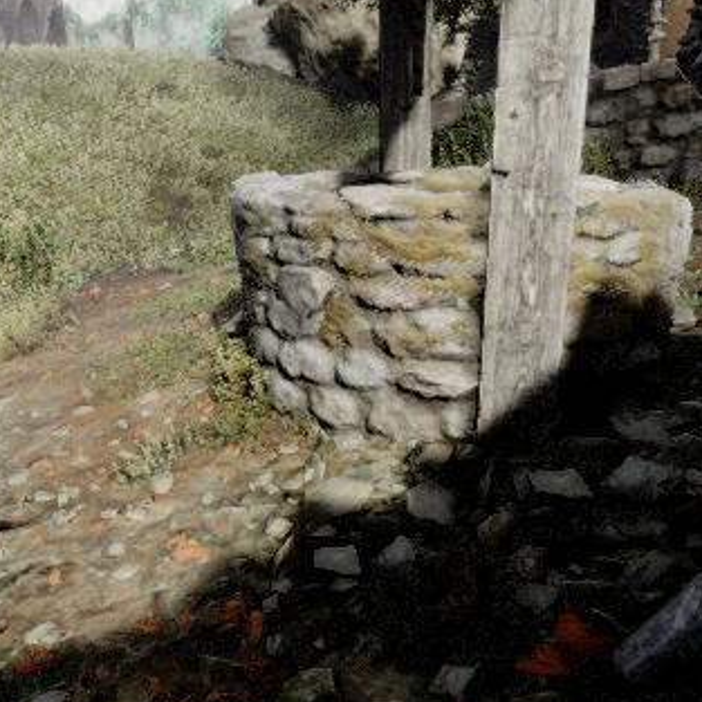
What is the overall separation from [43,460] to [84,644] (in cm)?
129

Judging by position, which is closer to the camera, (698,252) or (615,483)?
(615,483)

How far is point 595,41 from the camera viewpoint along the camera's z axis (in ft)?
61.7

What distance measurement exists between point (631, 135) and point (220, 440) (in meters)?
3.87

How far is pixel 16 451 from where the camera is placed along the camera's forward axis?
3.35 metres

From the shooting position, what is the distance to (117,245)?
7682 mm

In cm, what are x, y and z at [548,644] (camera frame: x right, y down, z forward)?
(48, 73, 175)

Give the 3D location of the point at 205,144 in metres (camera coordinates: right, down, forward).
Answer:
(-2.06, -2.83, 10.09)

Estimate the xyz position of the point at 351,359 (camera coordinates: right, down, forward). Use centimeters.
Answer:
(-1, 4, 274)

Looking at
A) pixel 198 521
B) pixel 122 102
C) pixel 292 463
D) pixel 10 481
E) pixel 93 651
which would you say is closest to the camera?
pixel 93 651

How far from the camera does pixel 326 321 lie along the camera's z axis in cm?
275

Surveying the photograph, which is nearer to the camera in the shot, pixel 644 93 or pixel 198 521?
pixel 198 521

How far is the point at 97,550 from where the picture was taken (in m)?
2.43

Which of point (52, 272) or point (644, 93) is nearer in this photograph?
point (644, 93)

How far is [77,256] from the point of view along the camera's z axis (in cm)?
779

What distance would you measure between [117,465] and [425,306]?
148 centimetres

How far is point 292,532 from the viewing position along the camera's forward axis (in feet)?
7.65

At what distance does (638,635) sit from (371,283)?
4.79ft

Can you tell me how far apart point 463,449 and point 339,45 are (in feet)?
85.6

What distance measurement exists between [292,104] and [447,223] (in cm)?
1188

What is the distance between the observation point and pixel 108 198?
8081 mm

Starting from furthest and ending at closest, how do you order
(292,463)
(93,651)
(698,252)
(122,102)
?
(122,102), (698,252), (292,463), (93,651)

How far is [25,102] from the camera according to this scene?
355 inches
